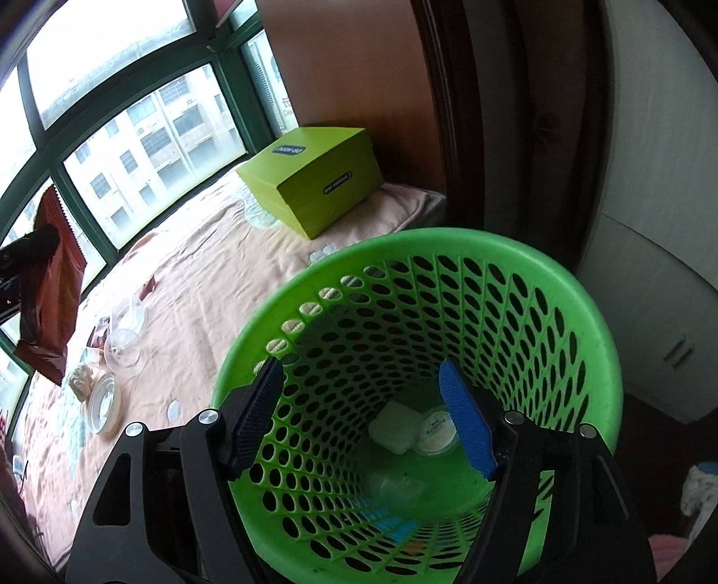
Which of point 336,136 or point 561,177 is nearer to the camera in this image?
point 336,136

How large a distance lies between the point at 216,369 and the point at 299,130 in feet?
1.310

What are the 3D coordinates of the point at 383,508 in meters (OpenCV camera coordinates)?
(0.025, 0.257, 0.252)

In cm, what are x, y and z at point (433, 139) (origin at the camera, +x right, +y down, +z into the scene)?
(8.5, -17.9, 28.8)

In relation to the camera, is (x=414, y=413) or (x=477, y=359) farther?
(x=414, y=413)

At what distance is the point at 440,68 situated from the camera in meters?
0.219

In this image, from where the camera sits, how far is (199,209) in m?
0.598

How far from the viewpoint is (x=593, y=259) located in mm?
409

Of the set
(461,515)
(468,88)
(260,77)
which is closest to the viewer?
(461,515)

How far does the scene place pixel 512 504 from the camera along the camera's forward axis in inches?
1.61

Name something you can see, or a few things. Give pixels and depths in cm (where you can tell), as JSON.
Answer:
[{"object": "round lid", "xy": [437, 434], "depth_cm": 30.3}, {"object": "basket", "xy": [448, 243], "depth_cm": 22.7}, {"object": "white square tub", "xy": [394, 431], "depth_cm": 32.2}, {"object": "clear round container", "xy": [399, 488]}]

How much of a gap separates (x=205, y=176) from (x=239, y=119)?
0.222 metres

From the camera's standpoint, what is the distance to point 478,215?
1.294 feet

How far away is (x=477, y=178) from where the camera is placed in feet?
1.136

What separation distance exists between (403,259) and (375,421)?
22.0 cm

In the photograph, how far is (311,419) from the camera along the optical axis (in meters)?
0.258

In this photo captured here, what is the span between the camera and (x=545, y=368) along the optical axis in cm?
18.3

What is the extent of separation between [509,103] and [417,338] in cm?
43.9
